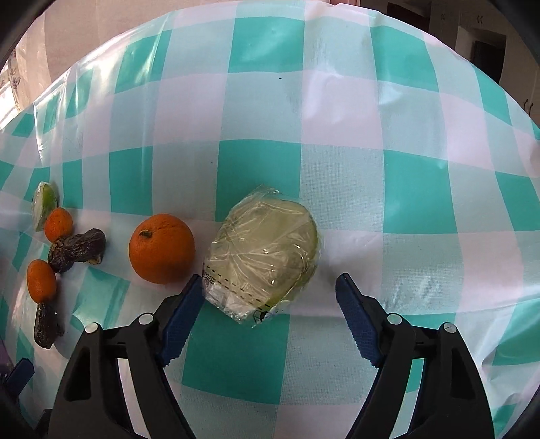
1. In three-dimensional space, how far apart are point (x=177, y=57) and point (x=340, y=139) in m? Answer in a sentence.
In the real scene, point (x=177, y=57) and point (x=340, y=139) are separated by 0.146 m, point to point.
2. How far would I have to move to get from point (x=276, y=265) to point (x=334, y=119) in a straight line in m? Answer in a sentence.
distance from point (x=276, y=265) to point (x=334, y=119) is roughly 0.104 m
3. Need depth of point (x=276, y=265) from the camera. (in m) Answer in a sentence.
Measured from the camera, point (x=276, y=265) is 0.093 m away.
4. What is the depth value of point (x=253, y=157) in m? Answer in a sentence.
Point (x=253, y=157) has a depth from the camera of 0.134 m.
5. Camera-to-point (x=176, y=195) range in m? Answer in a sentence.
The camera is separated from point (x=176, y=195) by 0.143 m.
